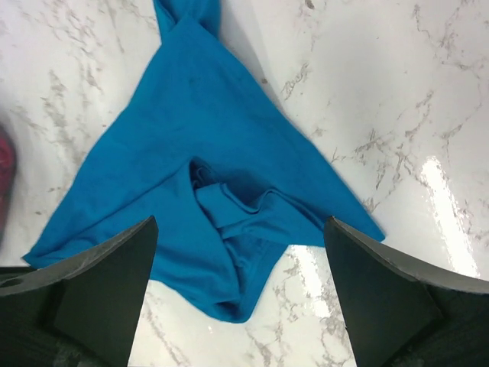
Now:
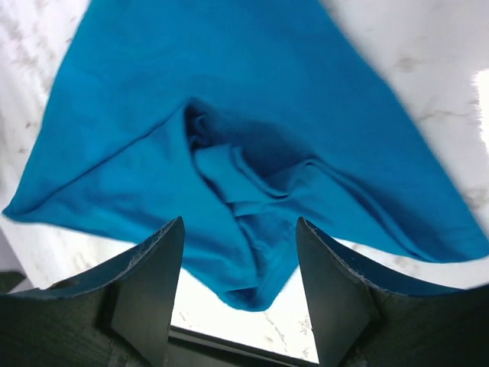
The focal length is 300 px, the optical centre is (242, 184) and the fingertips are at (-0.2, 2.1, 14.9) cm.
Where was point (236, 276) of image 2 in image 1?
[223, 289]
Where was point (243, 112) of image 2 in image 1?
[227, 164]
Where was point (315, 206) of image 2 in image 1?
[277, 222]
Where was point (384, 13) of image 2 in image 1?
[304, 107]
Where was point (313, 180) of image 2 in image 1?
[274, 203]
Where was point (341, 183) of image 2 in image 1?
[291, 202]
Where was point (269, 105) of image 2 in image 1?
[243, 158]
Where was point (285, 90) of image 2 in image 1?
[253, 148]
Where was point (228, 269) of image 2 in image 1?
[216, 283]
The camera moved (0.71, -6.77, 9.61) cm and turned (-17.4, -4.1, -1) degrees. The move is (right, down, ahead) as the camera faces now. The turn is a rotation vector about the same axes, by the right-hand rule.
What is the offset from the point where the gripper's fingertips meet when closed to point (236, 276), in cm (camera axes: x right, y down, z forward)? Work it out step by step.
In image 1: (223, 289)
Lens distortion: small
Corrected for the turn = (223, 289) rotated by (17.4, 4.1, 1) degrees = (244, 194)
Parallax in y = 194 - 276 = -82 px
Pixels from centre = 194 - 184 = 10 px
Depth = (focal length * move down - pixels from centre * move ahead) / parallax = (300 * (-6.77) - 10 * 9.61) / (-82) = (-2031 - 96.1) / (-82) = -2127.1 / (-82) = 25.9 cm
Right of the camera = (x - centre x) * depth / focal length = (236 - 242) * 25.9 / 300 = -0.5 cm
Down from the camera = (y - centre y) * depth / focal length = (276 - 184) * 25.9 / 300 = 7.9 cm
From the fingertips = (right, down, depth) - fingertips = (-0.5, 7.9, 25.9) - (-0.2, 2.1, 14.9) = (-0.3, 5.8, 11.0) cm
If I closed now, would that point be between the fingertips? no
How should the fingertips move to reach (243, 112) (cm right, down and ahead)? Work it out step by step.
In image 1: (227, 164)
Lens distortion: small
Corrected for the turn = (227, 164) rotated by (17.4, 4.1, 1) degrees = (250, 67)
Parallax in y = 67 - 112 = -45 px
Pixels from centre = 67 - 184 = -117 px
Depth = (focal length * move down - pixels from centre * move ahead) / parallax = (300 * (-6.77) - (-117) * 9.61) / (-45) = (-2031 - (-1124.37)) / (-45) = -906.63 / (-45) = 20.1 cm
Right of the camera = (x - centre x) * depth / focal length = (243 - 242) * 20.1 / 300 = 0.1 cm
Down from the camera = (y - centre y) * depth / focal length = (112 - 184) * 20.1 / 300 = -4.8 cm
From the fingertips = (right, down, depth) - fingertips = (0.1, -4.8, 20.1) - (-0.2, 2.1, 14.9) = (0.3, -6.9, 5.2) cm
If I closed now, would that point be between the fingertips? no
